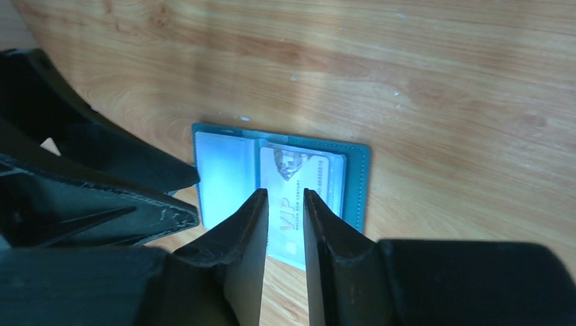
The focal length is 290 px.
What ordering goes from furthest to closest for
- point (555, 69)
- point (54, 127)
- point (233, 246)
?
point (54, 127) > point (555, 69) > point (233, 246)

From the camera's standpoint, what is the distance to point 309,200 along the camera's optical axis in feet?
0.404

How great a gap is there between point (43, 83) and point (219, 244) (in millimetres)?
151

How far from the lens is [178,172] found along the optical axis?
201mm

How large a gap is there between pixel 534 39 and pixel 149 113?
0.303m

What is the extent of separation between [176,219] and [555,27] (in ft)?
0.663

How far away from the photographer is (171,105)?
0.907 feet

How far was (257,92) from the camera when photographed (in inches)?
8.55

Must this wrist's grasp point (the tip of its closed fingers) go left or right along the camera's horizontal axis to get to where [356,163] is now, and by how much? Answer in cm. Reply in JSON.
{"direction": "right", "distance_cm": 5.1}

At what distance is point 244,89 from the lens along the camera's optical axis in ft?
0.732

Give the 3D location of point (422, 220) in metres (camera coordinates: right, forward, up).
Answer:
(0.082, 0.172, -0.035)

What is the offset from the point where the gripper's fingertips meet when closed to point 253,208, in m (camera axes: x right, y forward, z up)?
(-0.006, -0.038, 0.000)

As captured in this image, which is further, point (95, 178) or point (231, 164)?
point (231, 164)

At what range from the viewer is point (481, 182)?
0.151 meters

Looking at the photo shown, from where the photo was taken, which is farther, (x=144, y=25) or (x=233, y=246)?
(x=144, y=25)

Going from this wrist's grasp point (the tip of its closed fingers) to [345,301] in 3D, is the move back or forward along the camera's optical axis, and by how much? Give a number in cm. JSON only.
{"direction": "back", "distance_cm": 9.6}

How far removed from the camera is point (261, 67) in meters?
0.210

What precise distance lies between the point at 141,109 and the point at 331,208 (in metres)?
0.231

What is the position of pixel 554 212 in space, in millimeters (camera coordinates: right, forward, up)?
(128, 137, -24)

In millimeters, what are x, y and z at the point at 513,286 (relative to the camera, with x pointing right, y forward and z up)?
(24, 31, -13)

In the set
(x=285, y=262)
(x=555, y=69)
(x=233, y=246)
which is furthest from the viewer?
(x=285, y=262)

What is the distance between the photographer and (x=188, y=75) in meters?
0.254

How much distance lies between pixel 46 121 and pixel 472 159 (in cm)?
23.5

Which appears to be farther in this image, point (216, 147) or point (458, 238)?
point (216, 147)

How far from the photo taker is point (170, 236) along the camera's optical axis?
1.098 feet

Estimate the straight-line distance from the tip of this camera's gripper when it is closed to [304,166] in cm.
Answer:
5.4

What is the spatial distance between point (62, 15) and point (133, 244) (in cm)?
34.7
